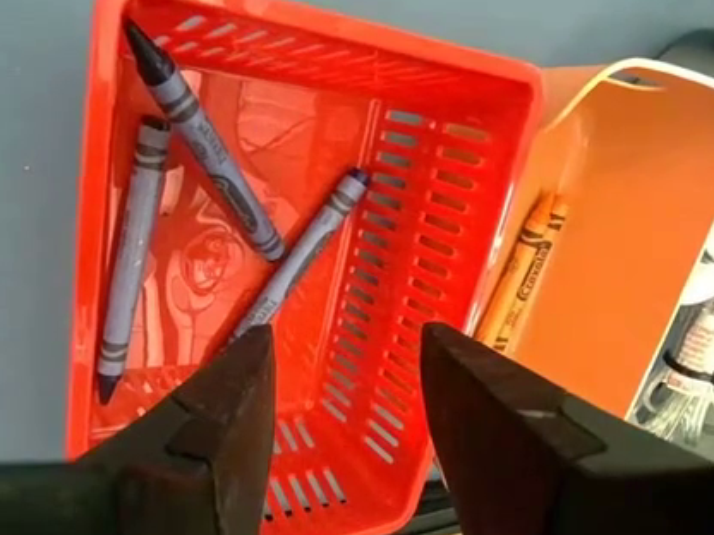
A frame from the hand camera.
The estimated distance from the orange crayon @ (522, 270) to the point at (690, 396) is 16.5 cm.
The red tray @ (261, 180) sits 17.8 cm from the camera.
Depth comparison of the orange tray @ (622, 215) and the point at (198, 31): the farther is the orange tray @ (622, 215).
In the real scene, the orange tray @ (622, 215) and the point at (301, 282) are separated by 14.1 cm, point to point.
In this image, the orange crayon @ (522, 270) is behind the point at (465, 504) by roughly 17.0 cm.
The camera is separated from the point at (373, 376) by 20.2 cm.
